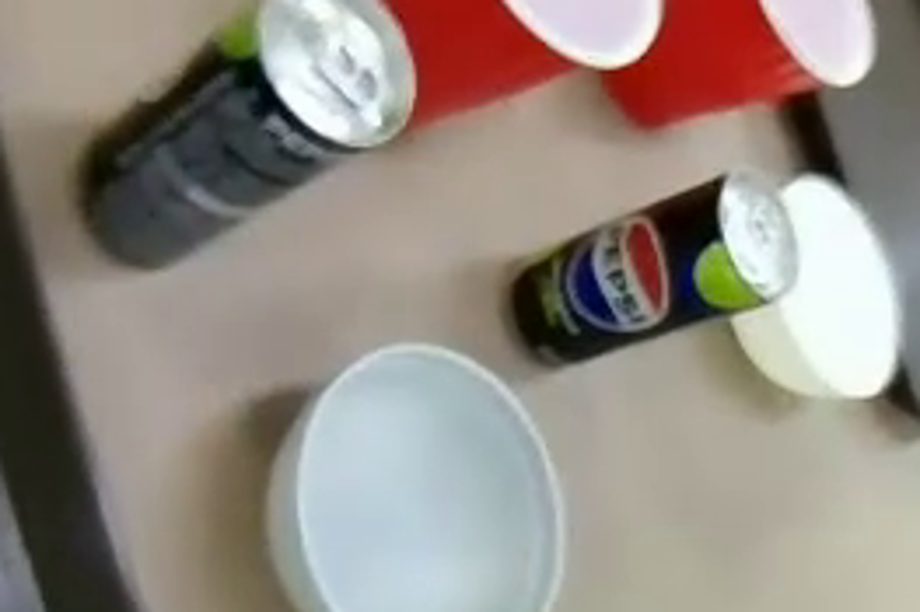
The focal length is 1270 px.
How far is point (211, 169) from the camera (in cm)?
36.1
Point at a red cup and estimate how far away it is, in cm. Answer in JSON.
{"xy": [764, 22], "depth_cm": 52.3}
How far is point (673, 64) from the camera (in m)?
0.574
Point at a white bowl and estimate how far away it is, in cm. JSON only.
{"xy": [414, 529], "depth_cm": 46.1}
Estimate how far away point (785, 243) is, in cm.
46.6
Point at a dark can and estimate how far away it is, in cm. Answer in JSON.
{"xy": [704, 257], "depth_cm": 45.0}
